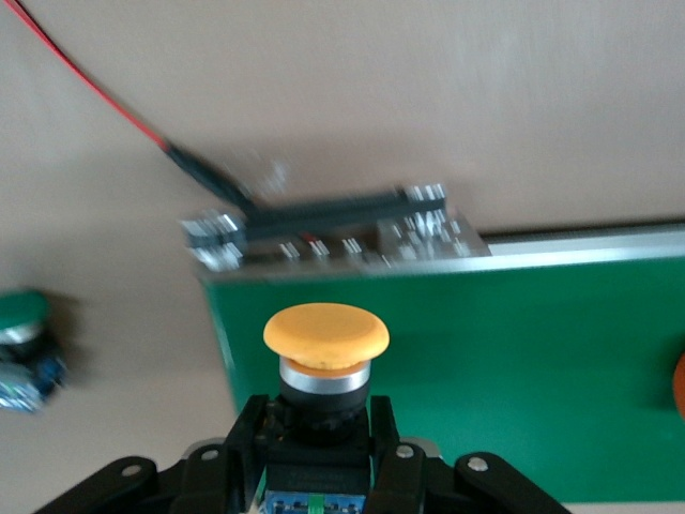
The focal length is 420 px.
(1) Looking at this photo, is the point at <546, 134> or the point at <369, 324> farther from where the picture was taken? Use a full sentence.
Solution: Between the point at <546, 134> and the point at <369, 324>, the one lying at greater depth is the point at <546, 134>.
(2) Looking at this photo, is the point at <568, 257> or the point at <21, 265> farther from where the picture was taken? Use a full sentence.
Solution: Between the point at <568, 257> and the point at <21, 265>, the one lying at greater depth is the point at <21, 265>.
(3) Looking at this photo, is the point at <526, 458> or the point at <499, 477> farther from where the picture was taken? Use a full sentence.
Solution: Between the point at <526, 458> and the point at <499, 477>, the one lying at greater depth is the point at <526, 458>.
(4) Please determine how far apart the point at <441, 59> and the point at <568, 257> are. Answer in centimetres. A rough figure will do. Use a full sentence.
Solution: The 3D distance between the point at <441, 59> and the point at <568, 257> comes to 12 centimetres.
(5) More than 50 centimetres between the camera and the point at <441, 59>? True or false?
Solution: false
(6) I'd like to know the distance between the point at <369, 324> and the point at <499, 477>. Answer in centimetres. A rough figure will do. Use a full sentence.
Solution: The estimated distance from the point at <499, 477> to the point at <369, 324> is 6 centimetres.
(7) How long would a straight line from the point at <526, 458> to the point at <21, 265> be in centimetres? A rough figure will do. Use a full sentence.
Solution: Measured point to point, the point at <526, 458> and the point at <21, 265> are 33 centimetres apart.
